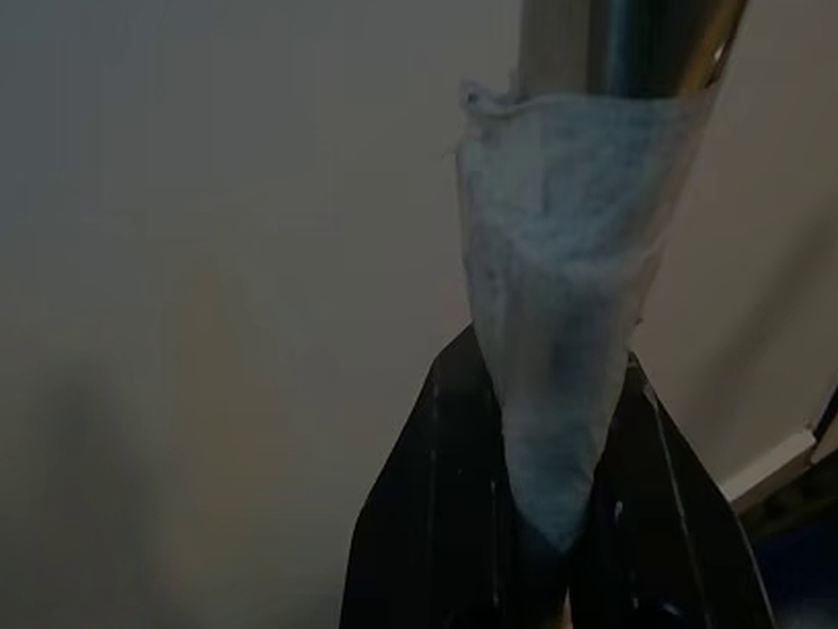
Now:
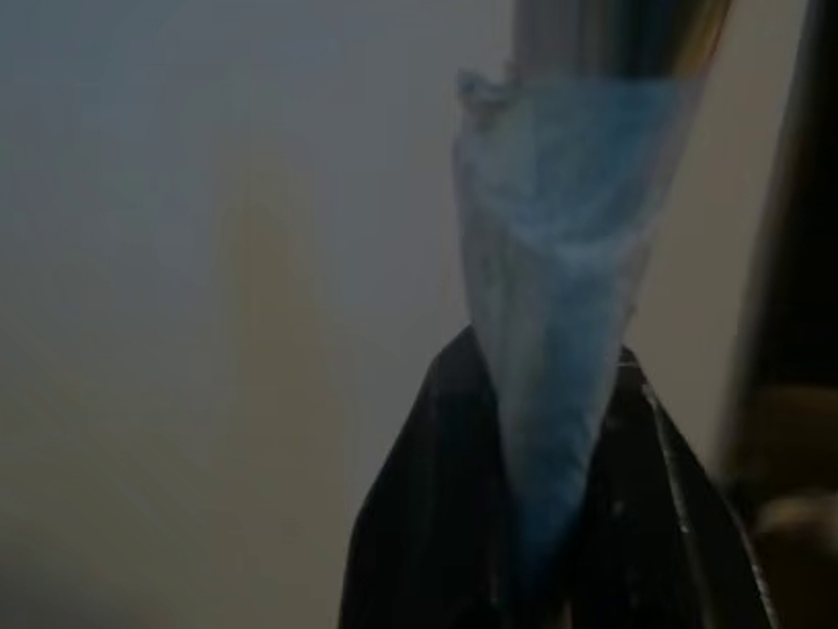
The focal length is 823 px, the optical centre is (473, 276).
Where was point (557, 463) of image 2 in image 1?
on the gripper
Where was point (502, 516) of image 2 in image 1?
on the gripper
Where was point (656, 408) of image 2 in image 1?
on the gripper
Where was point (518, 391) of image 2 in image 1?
on the gripper
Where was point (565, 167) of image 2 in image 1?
moved
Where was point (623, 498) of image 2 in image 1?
on the gripper
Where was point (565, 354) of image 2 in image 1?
moved
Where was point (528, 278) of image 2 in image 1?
moved
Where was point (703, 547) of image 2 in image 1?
on the gripper
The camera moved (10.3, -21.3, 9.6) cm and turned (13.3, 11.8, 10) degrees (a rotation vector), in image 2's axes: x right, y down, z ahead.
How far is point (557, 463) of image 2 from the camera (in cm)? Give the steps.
Match in image 1: it moves with the camera, so can't triangulate
Estimated depth ~ 7.1 cm
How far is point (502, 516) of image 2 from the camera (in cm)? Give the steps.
Match in image 1: it moves with the camera, so can't triangulate
Estimated depth ~ 7.0 cm
